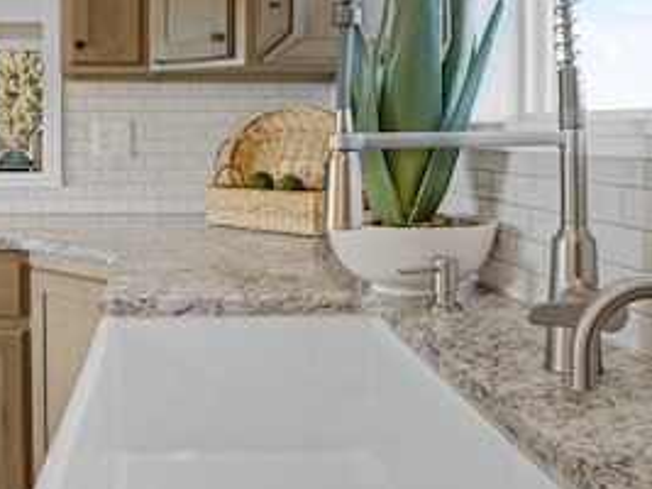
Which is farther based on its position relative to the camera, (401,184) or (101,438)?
(401,184)

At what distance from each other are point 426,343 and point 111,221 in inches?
72.1

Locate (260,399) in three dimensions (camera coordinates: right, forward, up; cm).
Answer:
(-10, 134, -22)

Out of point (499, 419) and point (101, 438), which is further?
point (101, 438)

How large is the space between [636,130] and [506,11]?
2.27ft

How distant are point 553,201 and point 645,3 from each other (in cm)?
33

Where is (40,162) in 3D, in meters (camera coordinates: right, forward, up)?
(-1.05, 3.16, 0.30)

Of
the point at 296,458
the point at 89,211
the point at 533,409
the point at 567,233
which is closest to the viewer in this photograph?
the point at 533,409

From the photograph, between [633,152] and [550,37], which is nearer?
[633,152]

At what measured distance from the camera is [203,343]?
135 centimetres

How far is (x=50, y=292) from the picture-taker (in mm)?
2275

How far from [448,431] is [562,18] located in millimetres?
489

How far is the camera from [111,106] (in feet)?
9.52

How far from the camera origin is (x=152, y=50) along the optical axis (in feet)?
8.24

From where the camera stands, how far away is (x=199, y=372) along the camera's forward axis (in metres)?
1.34

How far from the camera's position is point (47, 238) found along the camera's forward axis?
2.27m

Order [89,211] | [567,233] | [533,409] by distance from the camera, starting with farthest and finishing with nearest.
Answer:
[89,211] → [567,233] → [533,409]

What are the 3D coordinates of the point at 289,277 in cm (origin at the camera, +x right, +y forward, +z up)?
(-7, 160, -6)

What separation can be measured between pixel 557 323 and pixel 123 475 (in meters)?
0.63

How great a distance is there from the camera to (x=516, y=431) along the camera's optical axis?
2.81 feet

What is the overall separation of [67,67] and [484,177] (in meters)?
1.45

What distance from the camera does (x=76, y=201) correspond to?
9.57 feet

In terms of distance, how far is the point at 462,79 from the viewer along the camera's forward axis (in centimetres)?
148
